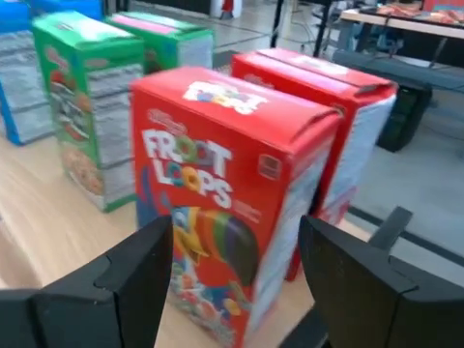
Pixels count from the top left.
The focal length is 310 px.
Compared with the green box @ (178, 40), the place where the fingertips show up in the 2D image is lower.
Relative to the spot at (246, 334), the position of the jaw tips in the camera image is higher.
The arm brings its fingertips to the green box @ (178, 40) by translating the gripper 3 centimeters to the left, 7 centimeters up and 12 centimeters forward.
